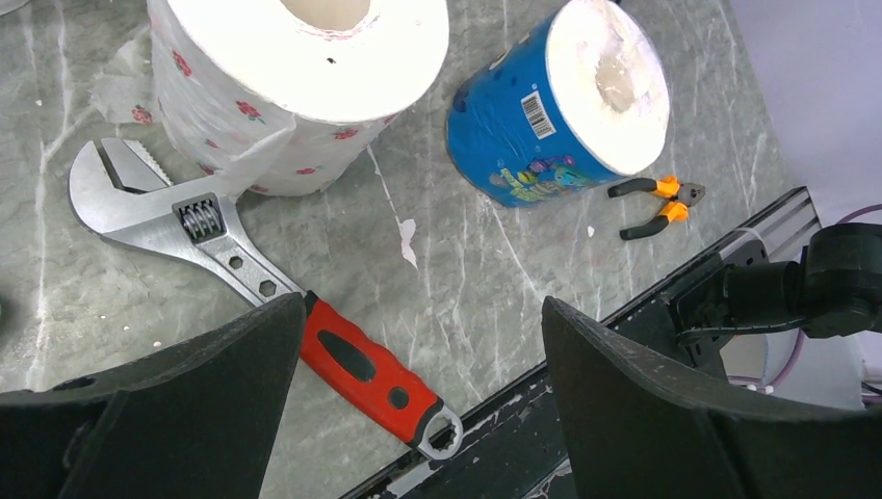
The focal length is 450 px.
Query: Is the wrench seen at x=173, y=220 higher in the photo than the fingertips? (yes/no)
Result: yes
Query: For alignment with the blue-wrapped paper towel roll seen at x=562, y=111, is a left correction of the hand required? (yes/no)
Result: no
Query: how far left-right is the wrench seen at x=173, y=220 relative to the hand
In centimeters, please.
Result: left by 12.5 cm
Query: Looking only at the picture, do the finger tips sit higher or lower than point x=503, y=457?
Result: higher
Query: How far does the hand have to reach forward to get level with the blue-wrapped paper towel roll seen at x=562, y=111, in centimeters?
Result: 13.1 cm
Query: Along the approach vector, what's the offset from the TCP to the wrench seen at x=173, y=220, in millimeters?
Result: 67 mm
